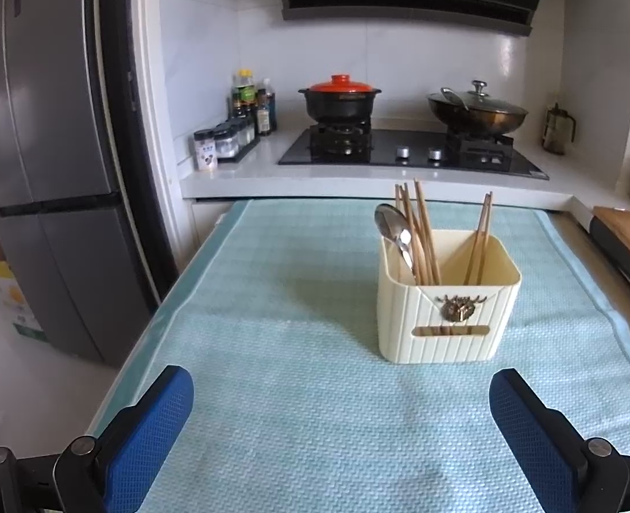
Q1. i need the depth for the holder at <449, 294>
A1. Estimated at 358 millimeters.

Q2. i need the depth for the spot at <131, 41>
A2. Estimated at 629 millimeters.

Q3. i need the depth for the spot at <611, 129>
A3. Estimated at 760 millimeters.

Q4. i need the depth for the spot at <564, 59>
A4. Estimated at 963 millimeters.

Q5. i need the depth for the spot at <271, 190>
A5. Estimated at 861 millimeters.

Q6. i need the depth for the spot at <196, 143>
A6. Estimated at 886 millimeters.

